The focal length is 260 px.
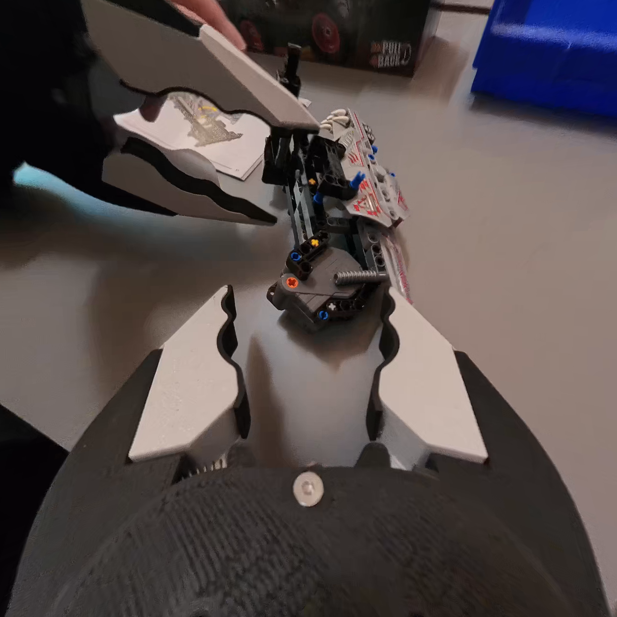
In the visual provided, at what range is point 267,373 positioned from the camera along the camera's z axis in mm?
170

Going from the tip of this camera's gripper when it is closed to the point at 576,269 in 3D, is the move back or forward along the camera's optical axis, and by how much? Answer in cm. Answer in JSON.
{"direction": "forward", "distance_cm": 2.9}

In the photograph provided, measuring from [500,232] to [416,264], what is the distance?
0.071 meters

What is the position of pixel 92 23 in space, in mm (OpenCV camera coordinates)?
(-84, -110, 100)

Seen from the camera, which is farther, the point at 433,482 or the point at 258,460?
the point at 258,460

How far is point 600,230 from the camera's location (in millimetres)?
192

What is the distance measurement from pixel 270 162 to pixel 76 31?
0.111 m

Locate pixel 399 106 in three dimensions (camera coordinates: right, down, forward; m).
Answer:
(0.093, -0.205, 0.264)

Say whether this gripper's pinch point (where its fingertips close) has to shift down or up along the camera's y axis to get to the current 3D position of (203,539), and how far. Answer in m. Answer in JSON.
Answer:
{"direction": "down", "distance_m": 0.053}

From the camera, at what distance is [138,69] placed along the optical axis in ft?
0.365

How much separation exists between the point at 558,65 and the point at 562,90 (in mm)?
25

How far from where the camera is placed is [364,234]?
15.4cm

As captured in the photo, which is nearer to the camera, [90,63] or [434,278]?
[90,63]

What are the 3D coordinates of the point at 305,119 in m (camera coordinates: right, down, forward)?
(-0.002, -0.100, 0.137)

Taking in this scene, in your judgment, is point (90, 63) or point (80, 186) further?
point (80, 186)

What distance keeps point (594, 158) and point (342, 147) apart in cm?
23.0

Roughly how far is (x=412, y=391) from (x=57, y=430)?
21.7cm

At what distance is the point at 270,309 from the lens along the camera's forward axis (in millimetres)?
188

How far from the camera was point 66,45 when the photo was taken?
0.342 ft

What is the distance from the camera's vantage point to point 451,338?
0.170 m

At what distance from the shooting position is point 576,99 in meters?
0.228

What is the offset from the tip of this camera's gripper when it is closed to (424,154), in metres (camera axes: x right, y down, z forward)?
(0.106, -0.126, 0.083)

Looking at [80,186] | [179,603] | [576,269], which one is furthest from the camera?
[576,269]

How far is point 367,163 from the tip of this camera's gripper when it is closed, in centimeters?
8.6

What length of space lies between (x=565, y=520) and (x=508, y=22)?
0.484 meters

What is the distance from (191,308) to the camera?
19.2 centimetres

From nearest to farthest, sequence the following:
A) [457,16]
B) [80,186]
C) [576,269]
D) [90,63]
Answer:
1. [90,63]
2. [80,186]
3. [576,269]
4. [457,16]
